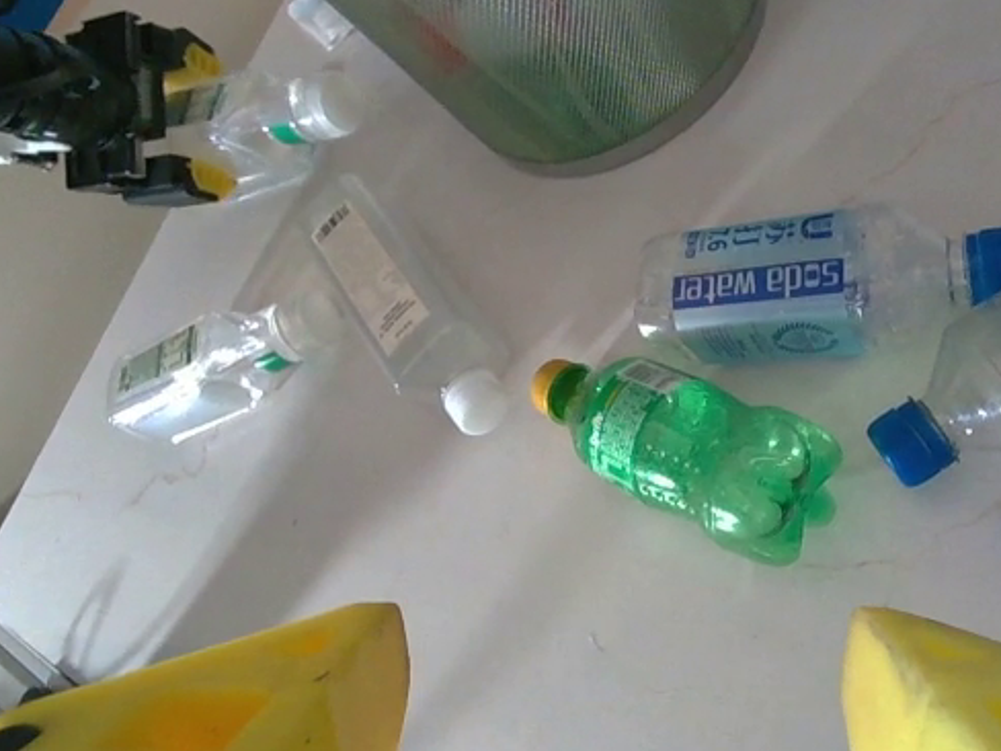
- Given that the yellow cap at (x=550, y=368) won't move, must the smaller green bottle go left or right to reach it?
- Left.
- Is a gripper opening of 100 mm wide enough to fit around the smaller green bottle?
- Yep.
